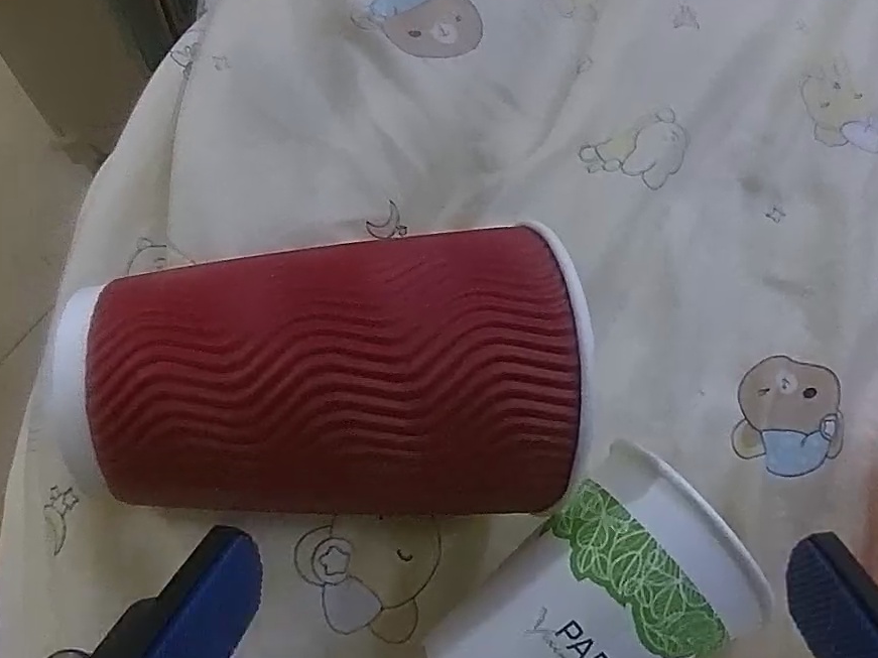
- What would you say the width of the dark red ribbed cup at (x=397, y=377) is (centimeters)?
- 6.5 cm
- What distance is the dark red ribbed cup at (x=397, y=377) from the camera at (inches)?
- 5.3 in
